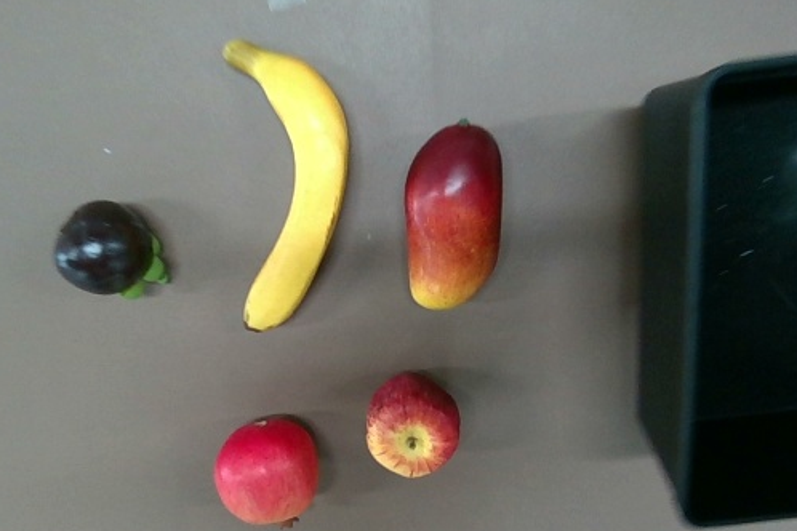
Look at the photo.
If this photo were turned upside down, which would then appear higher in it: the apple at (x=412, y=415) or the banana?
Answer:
The apple.
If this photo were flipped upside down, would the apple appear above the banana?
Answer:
Yes.
